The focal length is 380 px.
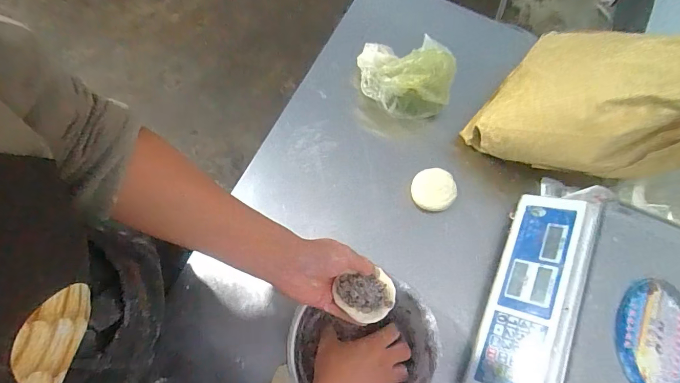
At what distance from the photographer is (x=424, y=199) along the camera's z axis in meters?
0.67

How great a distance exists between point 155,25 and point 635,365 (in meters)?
2.14

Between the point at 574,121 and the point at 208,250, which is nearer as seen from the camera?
the point at 208,250

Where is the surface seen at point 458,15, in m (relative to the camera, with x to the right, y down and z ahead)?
(0.256, -0.381, 0.834)

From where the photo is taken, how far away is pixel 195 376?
0.59 meters

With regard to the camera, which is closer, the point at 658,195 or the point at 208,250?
the point at 208,250

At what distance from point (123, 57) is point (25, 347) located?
1.94 meters

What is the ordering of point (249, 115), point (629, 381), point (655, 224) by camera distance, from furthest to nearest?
point (249, 115)
point (655, 224)
point (629, 381)

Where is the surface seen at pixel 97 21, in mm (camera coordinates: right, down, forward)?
(-1156, -811, 1834)

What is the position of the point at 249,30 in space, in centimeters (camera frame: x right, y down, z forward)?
(-43.8, -78.0, 186.4)

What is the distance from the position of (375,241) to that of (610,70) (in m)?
0.43

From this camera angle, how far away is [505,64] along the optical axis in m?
0.88

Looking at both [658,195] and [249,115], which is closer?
[658,195]

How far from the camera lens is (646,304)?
0.54 m

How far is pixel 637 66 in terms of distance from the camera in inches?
20.76

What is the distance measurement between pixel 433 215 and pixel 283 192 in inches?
10.65

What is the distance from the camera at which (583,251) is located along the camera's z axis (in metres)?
0.57

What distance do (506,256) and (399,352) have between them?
0.786 feet

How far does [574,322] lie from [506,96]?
36.3 cm

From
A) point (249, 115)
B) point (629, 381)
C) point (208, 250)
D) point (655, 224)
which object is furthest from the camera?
point (249, 115)

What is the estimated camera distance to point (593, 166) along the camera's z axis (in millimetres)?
572

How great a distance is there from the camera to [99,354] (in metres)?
0.38

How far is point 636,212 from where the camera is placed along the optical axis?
572 mm
